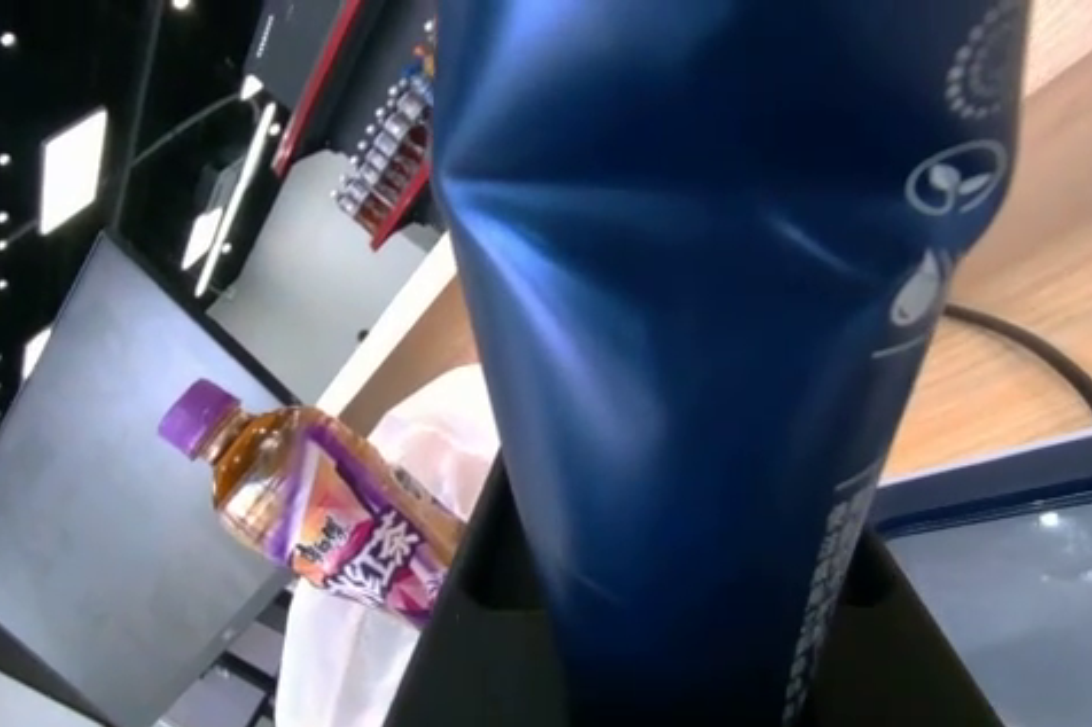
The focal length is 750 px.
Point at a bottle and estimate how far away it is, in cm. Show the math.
Location: (331, 512)
Opposite edges: (272, 557), (346, 430)
Size in the image = sqrt((346 - 272)^2 + (557 - 430)^2) = 147 px
True size: about 5.9 cm
Depth = focal length * true size / size in the image = 750 * 5.9 / 147 = 30.1 cm
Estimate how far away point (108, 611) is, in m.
0.701
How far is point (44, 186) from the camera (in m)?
3.460
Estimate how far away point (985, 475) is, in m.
0.146
